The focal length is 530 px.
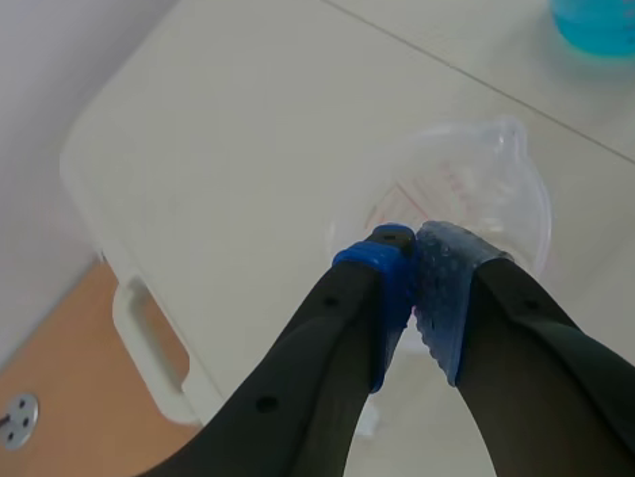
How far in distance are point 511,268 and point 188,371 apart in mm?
286

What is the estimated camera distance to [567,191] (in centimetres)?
26.6

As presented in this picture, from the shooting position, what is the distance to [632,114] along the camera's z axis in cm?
26.2

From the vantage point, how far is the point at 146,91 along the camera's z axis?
49.9cm

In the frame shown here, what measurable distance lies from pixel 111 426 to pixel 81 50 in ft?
1.464

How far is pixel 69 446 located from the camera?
687mm

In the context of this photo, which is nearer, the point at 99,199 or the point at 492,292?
the point at 492,292

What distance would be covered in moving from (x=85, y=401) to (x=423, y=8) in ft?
2.028

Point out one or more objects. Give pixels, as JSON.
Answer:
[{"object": "empty beaker", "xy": [471, 198]}]

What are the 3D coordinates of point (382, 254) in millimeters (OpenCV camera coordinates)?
(14, 3, 113)

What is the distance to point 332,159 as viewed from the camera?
35.8 centimetres

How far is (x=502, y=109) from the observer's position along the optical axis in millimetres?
304

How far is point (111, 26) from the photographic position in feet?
2.116

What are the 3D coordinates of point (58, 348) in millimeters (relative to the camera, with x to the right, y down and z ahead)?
(-354, 152, 767)

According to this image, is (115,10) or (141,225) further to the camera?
(115,10)

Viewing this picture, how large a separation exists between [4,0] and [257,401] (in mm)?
650

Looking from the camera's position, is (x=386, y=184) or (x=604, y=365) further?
(x=386, y=184)

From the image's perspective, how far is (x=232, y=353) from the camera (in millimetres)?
339
